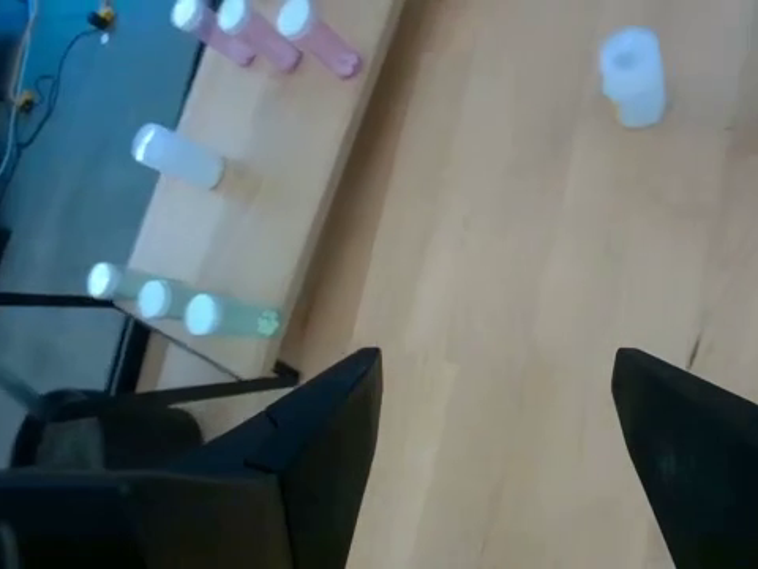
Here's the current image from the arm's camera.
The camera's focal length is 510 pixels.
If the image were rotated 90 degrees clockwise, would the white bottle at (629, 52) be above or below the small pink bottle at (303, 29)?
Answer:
Below.
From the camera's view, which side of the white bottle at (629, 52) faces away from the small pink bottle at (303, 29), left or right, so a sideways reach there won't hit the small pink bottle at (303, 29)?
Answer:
Right.
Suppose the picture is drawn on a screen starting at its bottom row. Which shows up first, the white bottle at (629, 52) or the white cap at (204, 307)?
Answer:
The white cap.
